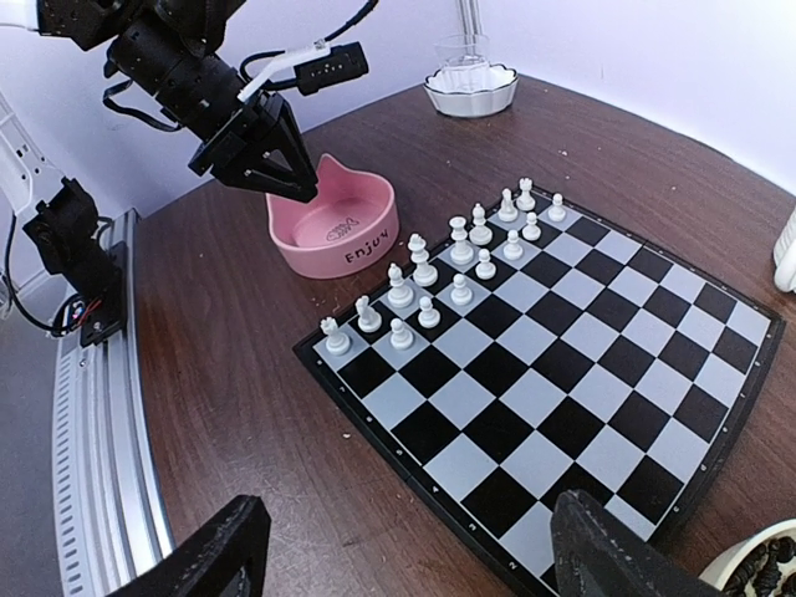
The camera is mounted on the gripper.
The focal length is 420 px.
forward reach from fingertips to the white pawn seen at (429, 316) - 21.4 cm
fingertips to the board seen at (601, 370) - 20.6 cm
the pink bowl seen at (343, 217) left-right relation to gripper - left
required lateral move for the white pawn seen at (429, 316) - right
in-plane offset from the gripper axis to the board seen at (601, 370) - right 12.7 cm and down 6.0 cm
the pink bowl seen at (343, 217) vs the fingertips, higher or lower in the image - higher
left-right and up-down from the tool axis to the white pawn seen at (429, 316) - right 1.6 cm and down 5.1 cm
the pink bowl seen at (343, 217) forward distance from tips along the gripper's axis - 36.9 cm
